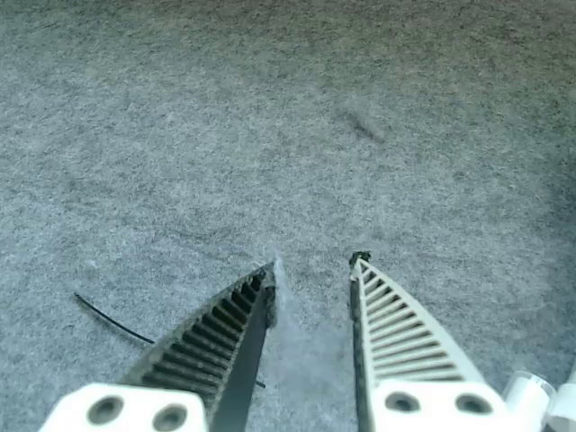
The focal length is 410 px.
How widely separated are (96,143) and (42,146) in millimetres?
35

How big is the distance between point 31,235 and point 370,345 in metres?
0.21

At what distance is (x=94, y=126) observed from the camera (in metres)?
0.27

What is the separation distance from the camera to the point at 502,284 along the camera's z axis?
0.21 meters

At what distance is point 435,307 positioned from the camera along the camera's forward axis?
0.660 ft

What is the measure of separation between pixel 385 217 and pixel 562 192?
0.337 ft

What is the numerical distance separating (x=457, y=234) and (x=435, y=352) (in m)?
0.14

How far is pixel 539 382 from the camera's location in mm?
169

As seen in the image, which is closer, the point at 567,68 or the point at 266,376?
the point at 266,376

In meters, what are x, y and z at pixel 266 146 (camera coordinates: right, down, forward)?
(-0.013, -0.043, 0.256)

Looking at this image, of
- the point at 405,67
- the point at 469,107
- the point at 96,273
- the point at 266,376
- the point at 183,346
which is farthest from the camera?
the point at 405,67

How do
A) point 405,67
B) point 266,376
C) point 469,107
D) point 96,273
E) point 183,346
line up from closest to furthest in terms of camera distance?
1. point 183,346
2. point 266,376
3. point 96,273
4. point 469,107
5. point 405,67

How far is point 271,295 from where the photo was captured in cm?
12.8

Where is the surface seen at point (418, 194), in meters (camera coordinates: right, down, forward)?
(0.075, -0.012, 0.234)

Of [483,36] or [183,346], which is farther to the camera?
[483,36]

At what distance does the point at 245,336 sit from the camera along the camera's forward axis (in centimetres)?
10.5

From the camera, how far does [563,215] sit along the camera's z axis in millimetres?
225

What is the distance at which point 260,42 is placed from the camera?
12.01 inches

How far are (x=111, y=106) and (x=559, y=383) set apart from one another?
299 mm

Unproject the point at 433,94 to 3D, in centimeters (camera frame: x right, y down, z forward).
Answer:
(9.8, -8.1, 27.4)

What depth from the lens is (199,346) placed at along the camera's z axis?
9.7 centimetres
